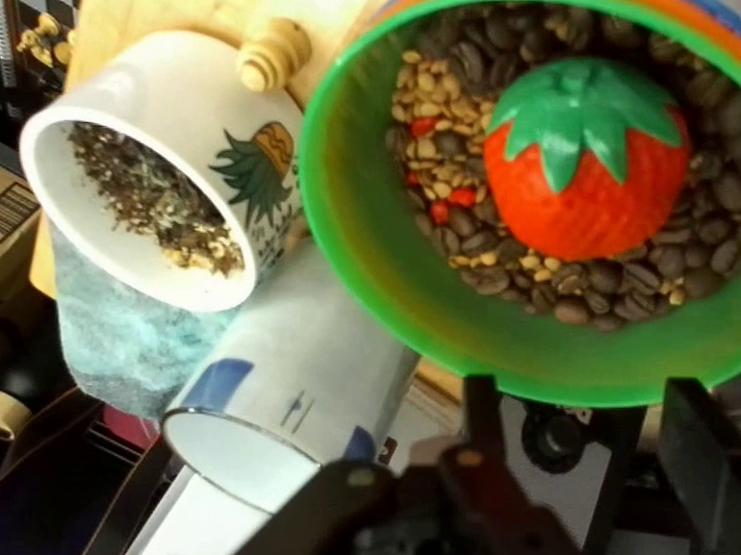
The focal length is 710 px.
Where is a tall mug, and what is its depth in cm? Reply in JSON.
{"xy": [287, 405], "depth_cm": 22.5}
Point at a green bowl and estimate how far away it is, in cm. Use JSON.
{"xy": [577, 364], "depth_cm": 19.9}
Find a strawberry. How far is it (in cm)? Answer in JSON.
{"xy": [552, 121], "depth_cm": 14.7}
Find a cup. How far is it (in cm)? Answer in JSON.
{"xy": [167, 94], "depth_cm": 20.8}
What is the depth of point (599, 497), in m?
0.25
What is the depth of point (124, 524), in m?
0.67
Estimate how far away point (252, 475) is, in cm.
25.8
